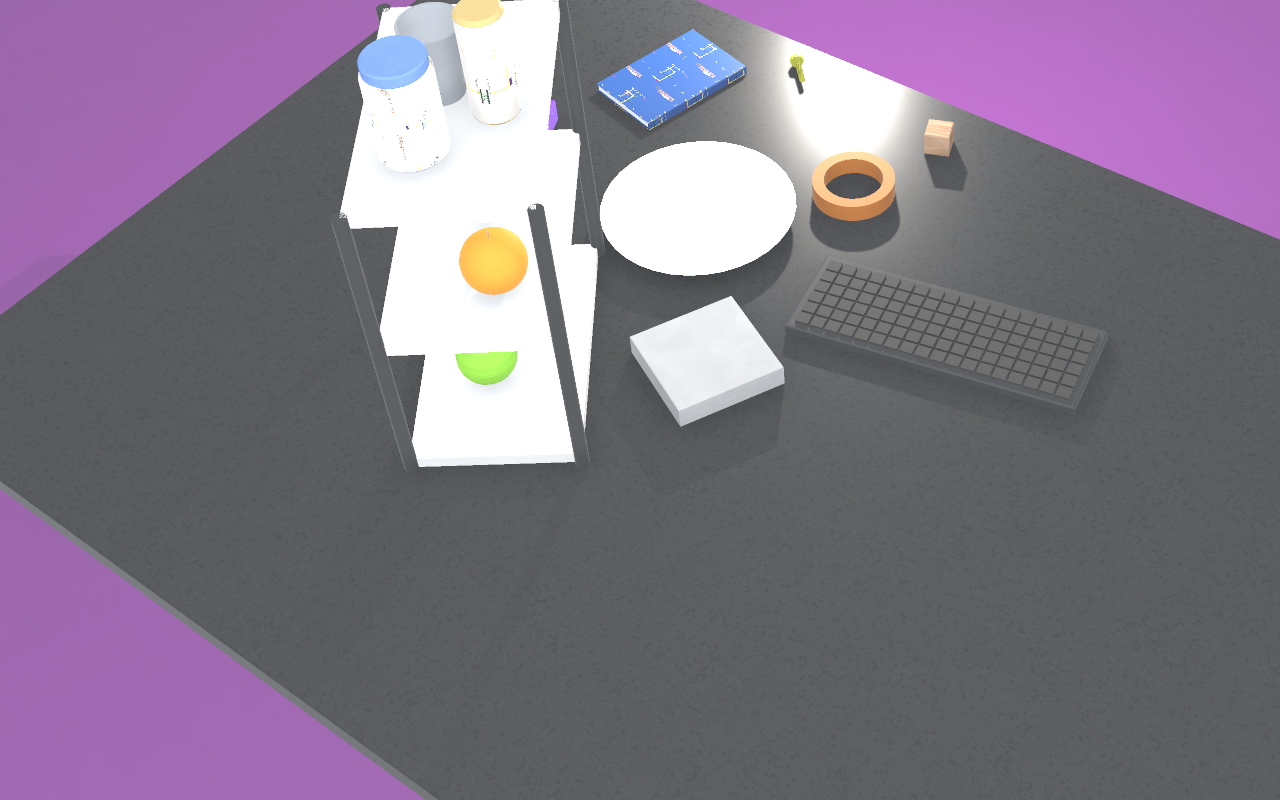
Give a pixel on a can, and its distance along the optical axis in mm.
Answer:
(487, 60), 1905 mm

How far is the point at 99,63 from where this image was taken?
3.820 metres

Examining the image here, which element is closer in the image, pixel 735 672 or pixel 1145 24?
pixel 735 672

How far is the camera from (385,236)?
246.1 centimetres

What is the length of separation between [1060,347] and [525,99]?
0.694 metres

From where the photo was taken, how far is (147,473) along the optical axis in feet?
7.301

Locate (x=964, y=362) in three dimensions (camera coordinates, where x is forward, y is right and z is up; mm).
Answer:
(2195, 378, 44)

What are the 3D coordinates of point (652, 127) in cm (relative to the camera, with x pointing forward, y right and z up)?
(255.2, 1.7, 37.0)

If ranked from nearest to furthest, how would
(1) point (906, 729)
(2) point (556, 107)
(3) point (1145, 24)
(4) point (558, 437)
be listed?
(1) point (906, 729), (4) point (558, 437), (2) point (556, 107), (3) point (1145, 24)

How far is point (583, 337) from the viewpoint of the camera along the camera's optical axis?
228.4 centimetres

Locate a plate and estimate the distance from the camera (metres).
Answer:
(698, 208), 2.433 metres

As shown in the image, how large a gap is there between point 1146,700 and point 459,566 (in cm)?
74.6

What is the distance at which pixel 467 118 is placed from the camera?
6.509 ft

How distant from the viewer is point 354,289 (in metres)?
1.963

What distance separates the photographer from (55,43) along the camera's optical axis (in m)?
3.881

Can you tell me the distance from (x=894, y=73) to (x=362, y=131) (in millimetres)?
1783

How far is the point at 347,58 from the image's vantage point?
2.723 m

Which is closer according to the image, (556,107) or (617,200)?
(617,200)

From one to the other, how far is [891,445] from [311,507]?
0.669 meters
